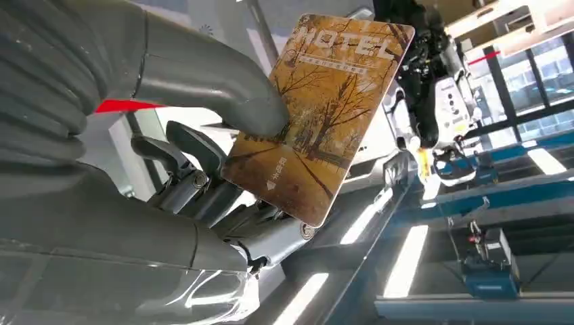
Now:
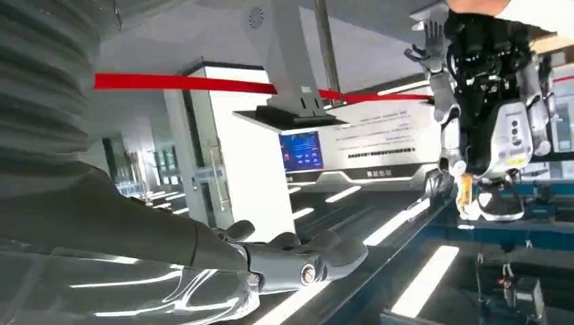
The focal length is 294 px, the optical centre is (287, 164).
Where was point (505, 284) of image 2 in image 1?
[476, 240]
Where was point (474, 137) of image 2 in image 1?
[420, 114]
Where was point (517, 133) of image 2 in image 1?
[454, 104]
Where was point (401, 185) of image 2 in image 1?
[361, 183]
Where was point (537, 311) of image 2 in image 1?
[506, 255]
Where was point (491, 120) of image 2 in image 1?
[431, 96]
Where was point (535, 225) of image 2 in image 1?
[484, 189]
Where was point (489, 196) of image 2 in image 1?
[443, 163]
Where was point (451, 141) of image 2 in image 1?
[403, 121]
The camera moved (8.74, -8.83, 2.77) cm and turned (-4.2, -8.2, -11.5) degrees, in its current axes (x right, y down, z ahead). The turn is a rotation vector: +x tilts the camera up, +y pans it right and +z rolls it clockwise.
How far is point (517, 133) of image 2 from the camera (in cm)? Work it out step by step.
Same point in image 1: (454, 104)
Lens distortion: small
Corrected for the turn = (454, 104) rotated by (4.2, 8.2, 11.5) degrees = (530, 117)
Parallax in y = 117 - 133 = -16 px
Pixels from centre = 117 - 164 = -47 px
Depth = (focal length * move down - pixels from centre * move ahead) / parallax = (294 * (-8.83) - (-47) * 2.77) / (-16) = (-2596.02 - (-130.19)) / (-16) = -2465.83 / (-16) = 154.1 cm
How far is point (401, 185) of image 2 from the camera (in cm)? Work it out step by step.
Same point in image 1: (361, 183)
Lens distortion: small
Corrected for the turn = (361, 183) rotated by (4.2, 8.2, 11.5) degrees = (404, 181)
Parallax in y = 181 - 185 = -4 px, too small to triangulate
Estimated depth ≈ 711.4 cm
